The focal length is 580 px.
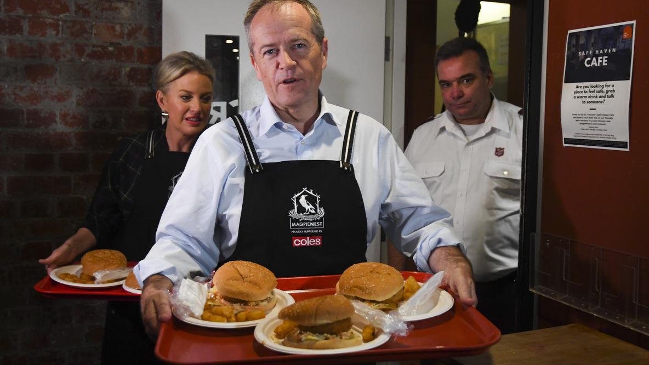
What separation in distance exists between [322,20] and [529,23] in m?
0.94

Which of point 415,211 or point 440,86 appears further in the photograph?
point 440,86

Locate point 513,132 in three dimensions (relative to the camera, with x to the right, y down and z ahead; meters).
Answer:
(0.83, -0.22, 2.54)

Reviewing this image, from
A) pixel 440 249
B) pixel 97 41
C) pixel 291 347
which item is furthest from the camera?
pixel 97 41

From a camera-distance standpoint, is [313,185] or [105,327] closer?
[313,185]

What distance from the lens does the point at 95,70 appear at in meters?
2.41

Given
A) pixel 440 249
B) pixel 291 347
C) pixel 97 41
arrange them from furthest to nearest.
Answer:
pixel 97 41
pixel 440 249
pixel 291 347

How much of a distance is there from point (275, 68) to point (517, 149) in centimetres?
118

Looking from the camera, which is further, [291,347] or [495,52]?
[495,52]

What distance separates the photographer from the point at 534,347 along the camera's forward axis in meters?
1.47

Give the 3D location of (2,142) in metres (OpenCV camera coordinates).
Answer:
(-1.32, -0.17, 2.40)

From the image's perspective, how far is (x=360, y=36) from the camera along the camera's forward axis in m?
2.52

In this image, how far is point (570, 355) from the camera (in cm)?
141

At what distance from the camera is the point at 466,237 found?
8.43 feet

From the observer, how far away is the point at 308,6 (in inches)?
78.2

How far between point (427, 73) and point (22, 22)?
1719 millimetres

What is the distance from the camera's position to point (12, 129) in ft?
7.85

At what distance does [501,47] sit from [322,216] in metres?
1.46

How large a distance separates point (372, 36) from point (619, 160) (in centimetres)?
130

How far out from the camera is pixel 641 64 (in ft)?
4.78

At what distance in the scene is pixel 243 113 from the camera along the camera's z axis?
2.12m

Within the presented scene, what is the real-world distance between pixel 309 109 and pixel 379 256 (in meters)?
1.04

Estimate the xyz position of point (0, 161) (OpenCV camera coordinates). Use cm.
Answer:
(-133, -9, 241)
